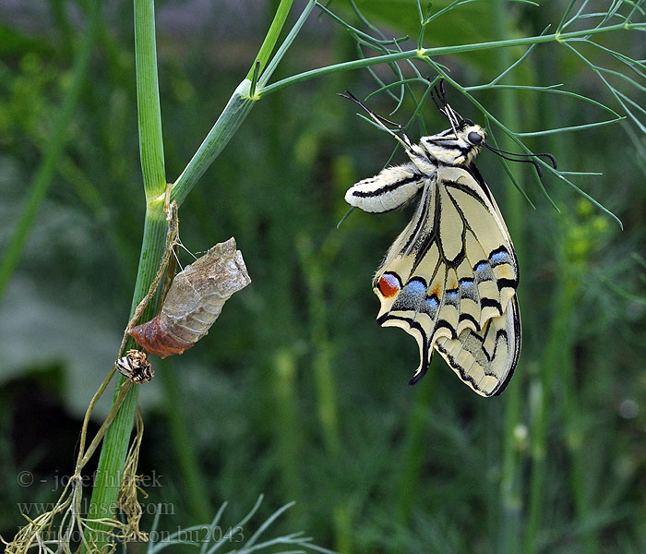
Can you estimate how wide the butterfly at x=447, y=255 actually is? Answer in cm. about 2.8 centimeters
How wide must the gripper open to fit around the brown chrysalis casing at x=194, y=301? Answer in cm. about 0.9 centimeters
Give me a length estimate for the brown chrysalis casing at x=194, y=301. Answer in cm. about 2.2 centimeters
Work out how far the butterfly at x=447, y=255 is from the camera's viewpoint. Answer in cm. about 22.7 centimeters
